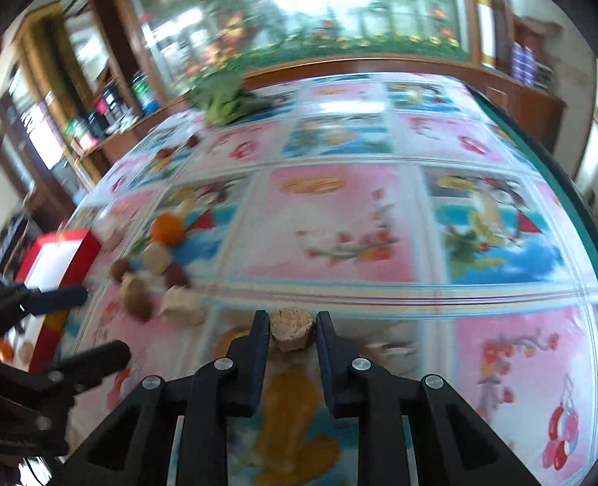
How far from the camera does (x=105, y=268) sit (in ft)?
0.686

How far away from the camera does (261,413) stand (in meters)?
0.101

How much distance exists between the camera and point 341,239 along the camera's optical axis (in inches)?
6.54

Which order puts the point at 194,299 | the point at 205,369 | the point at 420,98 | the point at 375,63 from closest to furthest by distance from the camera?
1. the point at 205,369
2. the point at 194,299
3. the point at 420,98
4. the point at 375,63

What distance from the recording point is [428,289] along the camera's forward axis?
5.03 inches

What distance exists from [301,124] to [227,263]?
233 mm

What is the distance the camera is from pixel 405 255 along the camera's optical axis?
0.147 meters

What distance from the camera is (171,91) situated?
113.4cm

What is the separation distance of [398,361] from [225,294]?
11.4cm

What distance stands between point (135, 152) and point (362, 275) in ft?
1.892

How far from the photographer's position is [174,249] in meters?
0.197

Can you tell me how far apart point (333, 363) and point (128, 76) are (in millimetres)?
1816

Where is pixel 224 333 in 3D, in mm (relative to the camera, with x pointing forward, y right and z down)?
(136, -45, 55)

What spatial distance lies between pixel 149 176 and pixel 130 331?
10.95 inches

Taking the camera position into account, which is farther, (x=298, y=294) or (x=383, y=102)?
(x=383, y=102)

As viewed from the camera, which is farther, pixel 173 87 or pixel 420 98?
pixel 173 87

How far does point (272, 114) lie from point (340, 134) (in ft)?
0.528

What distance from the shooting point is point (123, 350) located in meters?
0.099

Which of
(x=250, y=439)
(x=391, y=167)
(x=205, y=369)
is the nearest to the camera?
(x=205, y=369)

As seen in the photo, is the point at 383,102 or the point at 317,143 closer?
the point at 317,143

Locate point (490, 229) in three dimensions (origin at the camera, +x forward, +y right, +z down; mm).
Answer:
(142, 146, -12)

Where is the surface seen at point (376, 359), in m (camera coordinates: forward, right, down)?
(0.110, 0.040, 0.059)

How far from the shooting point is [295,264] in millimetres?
160
